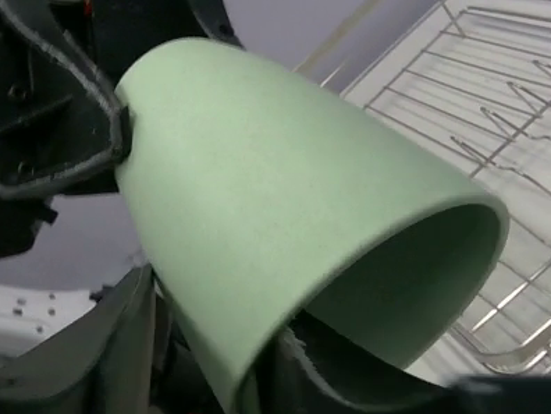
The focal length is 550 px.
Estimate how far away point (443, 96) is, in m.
0.593
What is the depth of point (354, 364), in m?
0.082
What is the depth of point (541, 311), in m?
0.391
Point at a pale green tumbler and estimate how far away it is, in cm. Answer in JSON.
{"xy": [276, 202], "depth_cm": 10.8}
